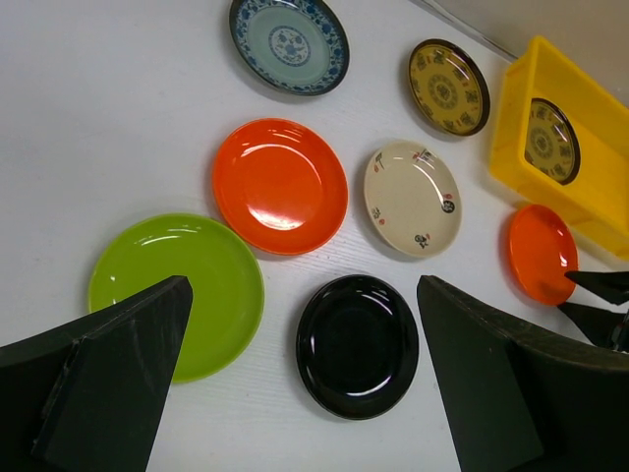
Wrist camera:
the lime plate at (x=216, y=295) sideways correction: Left 9.0 centimetres
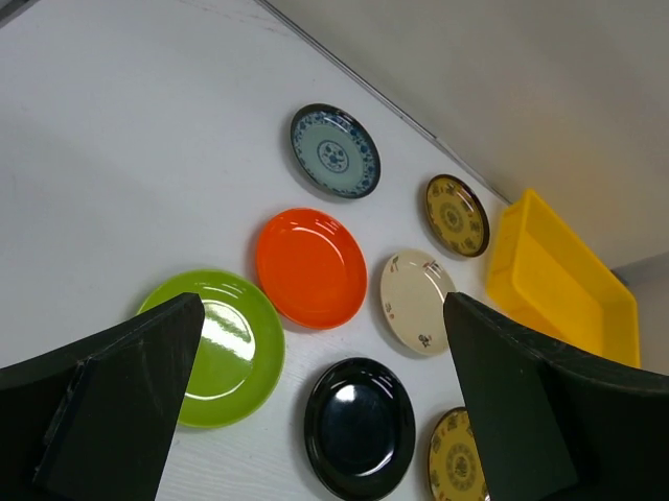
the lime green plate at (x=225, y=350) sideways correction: Left 10.6 centimetres
